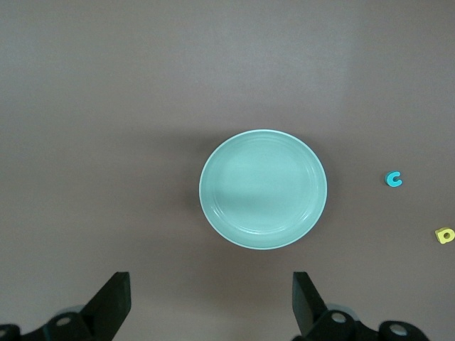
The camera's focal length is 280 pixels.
> Confirm or deny: the green plate is wider than 300 millimetres. Yes or no?
No.
> How far from the camera would you say the green plate is? (Unit: mm) Roughly is fine.
447
